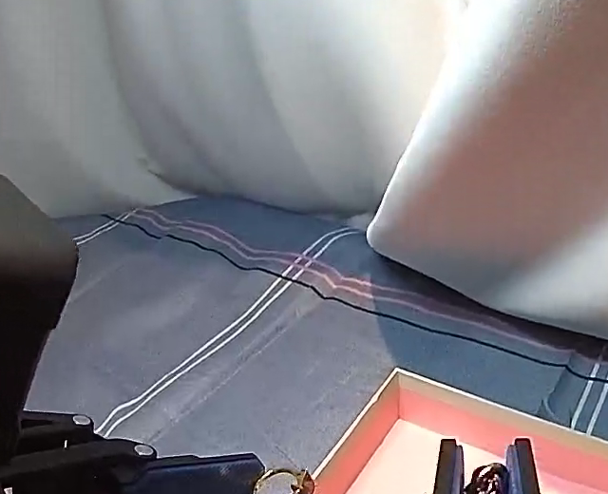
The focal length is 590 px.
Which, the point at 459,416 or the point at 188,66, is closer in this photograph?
the point at 459,416

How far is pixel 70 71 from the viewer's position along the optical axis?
0.621 m

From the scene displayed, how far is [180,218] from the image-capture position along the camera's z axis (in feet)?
2.386

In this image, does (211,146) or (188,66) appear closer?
(188,66)

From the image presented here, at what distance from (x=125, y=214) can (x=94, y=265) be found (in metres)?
0.126

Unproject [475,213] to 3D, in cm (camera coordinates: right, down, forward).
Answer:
(9.9, -2.0, 33.0)

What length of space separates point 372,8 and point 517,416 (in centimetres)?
30.6

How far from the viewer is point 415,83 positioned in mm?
446

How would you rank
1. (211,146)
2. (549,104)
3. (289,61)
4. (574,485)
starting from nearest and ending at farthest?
(549,104) < (574,485) < (289,61) < (211,146)

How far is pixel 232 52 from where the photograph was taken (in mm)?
494

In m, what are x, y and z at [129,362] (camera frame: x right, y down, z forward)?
(-0.160, 0.096, 0.500)

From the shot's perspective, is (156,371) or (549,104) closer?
(549,104)

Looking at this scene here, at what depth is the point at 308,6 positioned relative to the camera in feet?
1.382

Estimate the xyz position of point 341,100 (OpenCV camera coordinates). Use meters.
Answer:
(0.027, -0.123, 0.483)

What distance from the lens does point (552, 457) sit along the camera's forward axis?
0.326 meters

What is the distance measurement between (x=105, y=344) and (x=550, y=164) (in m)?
0.424

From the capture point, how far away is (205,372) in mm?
477

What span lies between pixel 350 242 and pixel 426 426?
267 mm

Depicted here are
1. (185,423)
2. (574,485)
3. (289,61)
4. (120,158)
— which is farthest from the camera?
(120,158)

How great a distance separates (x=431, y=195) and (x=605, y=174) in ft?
0.320

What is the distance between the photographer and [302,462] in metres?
0.377

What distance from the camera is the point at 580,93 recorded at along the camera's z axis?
0.746 feet

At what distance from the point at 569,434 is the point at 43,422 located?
0.285 meters
